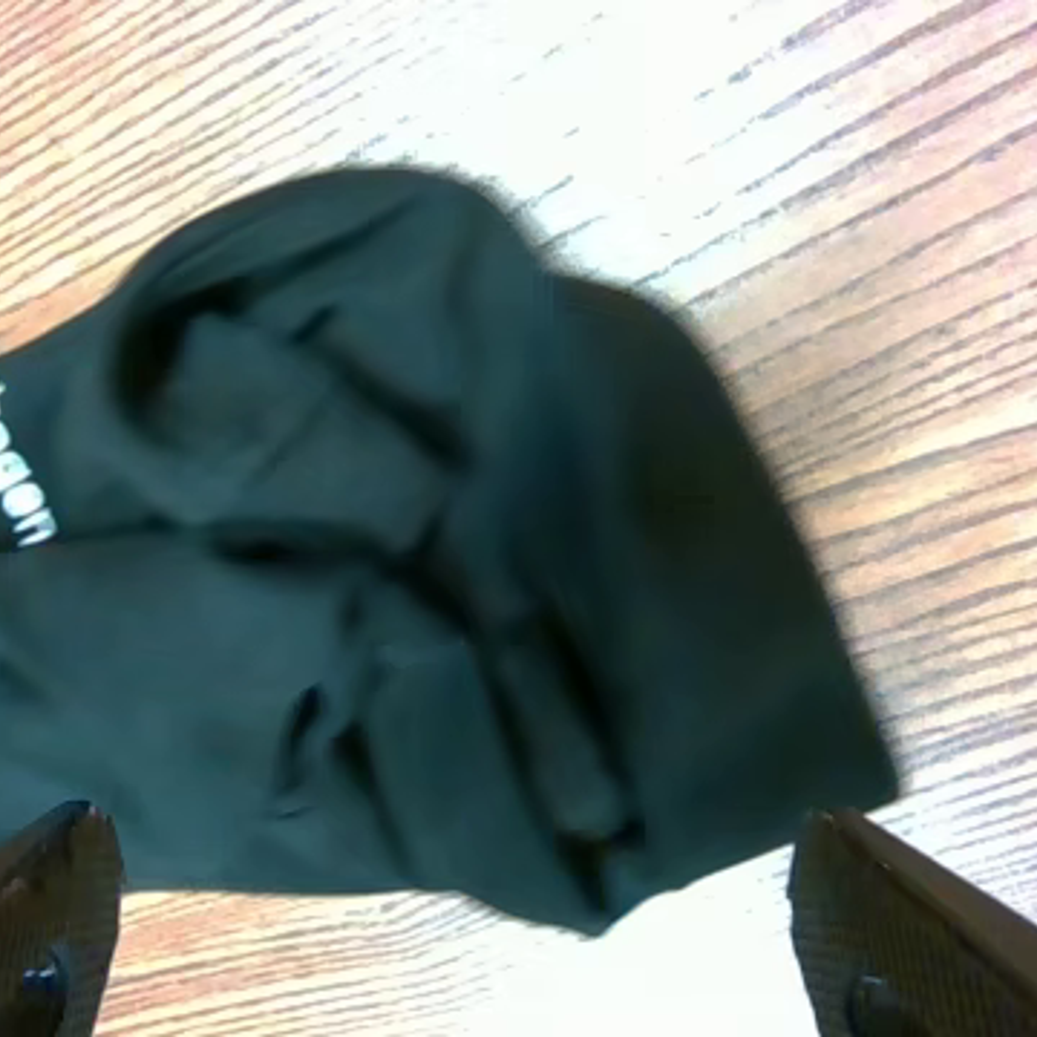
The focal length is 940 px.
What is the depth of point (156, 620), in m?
0.239
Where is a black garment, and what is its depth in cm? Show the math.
Position in the image: (398, 629)
Edges: (172, 237), (217, 886)
Span in pixels = √((217 - 172)² + (886 - 237)²) = 651 px
Actual span ≈ 17.7 cm
Distance from the camera = focal length · actual span / span in pixels = 940 · 17.7 / 651 = 25.6 cm
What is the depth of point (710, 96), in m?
0.212
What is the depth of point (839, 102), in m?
0.207
